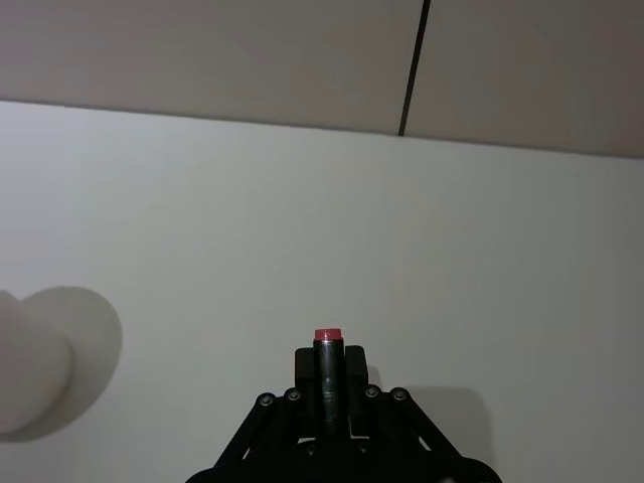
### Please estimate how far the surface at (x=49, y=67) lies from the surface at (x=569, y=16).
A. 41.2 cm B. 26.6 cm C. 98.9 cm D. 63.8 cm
A. 41.2 cm

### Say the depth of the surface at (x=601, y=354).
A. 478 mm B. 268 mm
B. 268 mm

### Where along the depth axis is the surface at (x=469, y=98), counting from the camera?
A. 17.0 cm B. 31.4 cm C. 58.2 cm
B. 31.4 cm

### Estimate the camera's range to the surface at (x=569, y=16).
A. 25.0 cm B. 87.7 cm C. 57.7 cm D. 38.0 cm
A. 25.0 cm

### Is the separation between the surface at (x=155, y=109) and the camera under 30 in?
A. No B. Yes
B. Yes

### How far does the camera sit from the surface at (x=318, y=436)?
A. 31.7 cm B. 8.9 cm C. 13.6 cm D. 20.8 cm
C. 13.6 cm

